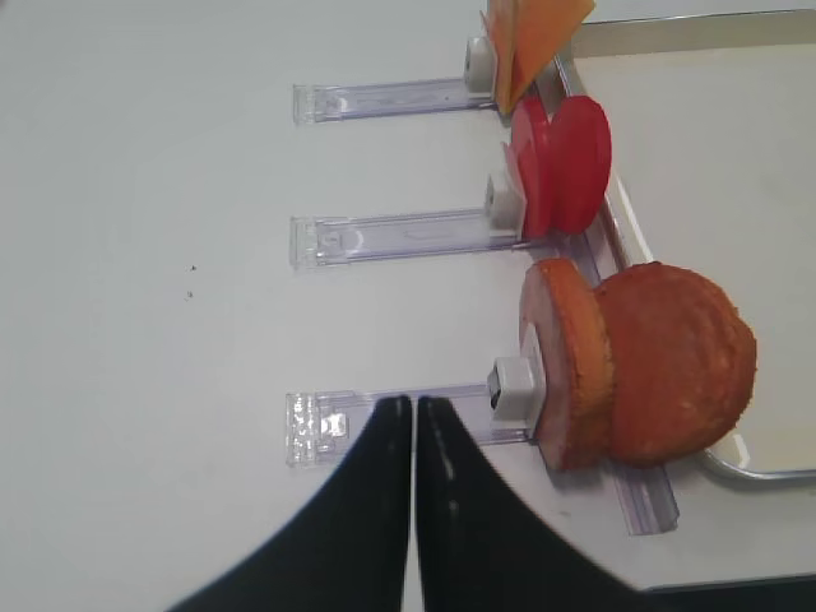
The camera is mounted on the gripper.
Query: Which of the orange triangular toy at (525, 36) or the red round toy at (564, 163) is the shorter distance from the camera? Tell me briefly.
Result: That would be the red round toy.
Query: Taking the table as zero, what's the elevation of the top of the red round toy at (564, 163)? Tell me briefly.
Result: Its top is 0.085 m up.
